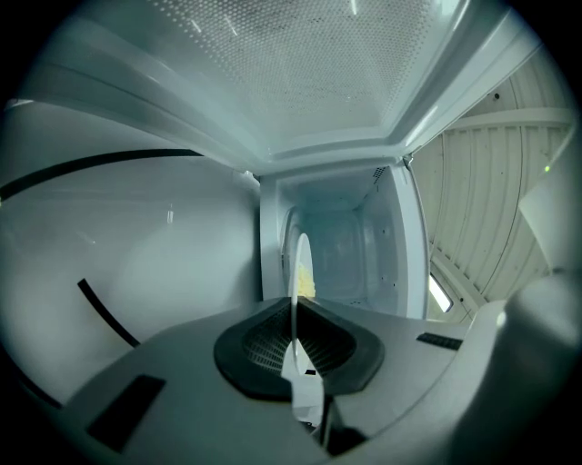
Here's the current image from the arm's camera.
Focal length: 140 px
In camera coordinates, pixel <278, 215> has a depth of 20.2 centimetres.
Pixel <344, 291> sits 37.3 centimetres from the camera.
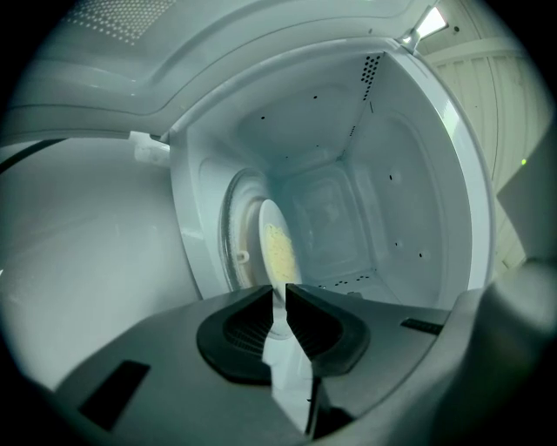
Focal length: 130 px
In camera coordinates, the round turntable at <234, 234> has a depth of 10.6 centimetres.
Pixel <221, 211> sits 10.2 centimetres from the camera.
